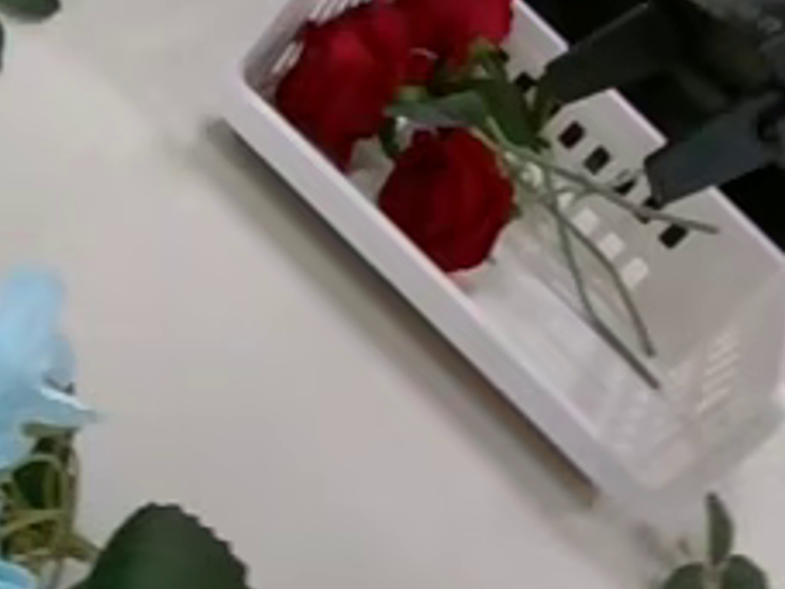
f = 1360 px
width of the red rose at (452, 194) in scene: 7.1 cm
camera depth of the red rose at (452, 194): 75.6 cm
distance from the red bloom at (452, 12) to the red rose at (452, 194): 16.8 cm
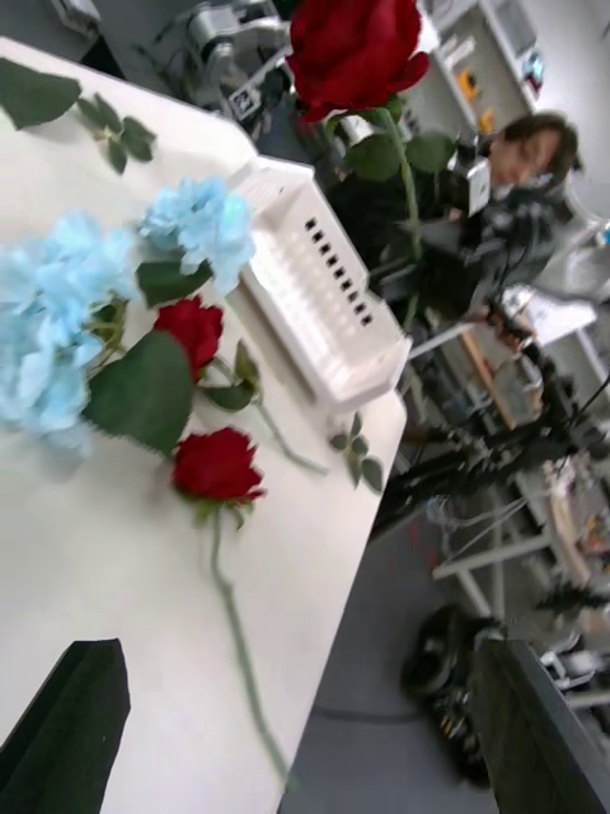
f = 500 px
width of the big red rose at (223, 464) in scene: 6.9 cm
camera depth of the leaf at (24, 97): 48.5 cm
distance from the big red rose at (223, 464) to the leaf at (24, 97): 41.3 cm
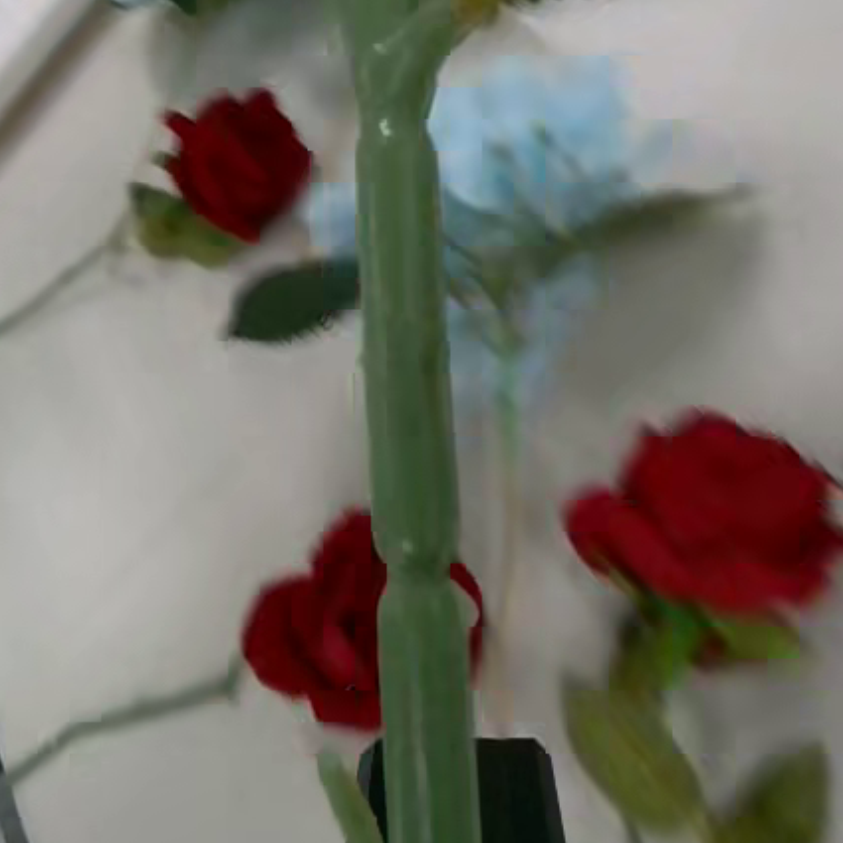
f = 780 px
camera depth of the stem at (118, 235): 54.8 cm
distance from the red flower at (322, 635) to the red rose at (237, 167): 26.3 cm
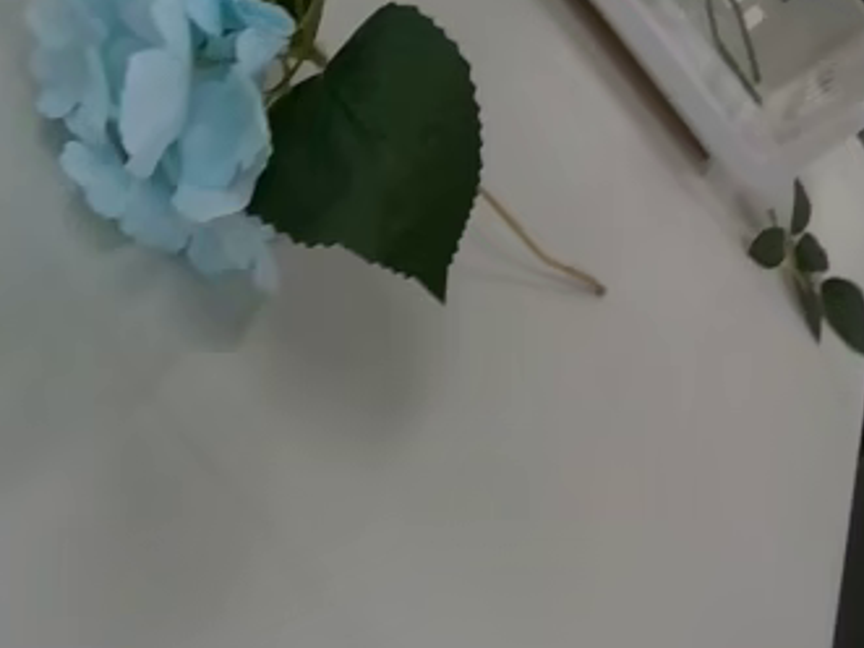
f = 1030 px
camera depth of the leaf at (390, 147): 30.2 cm
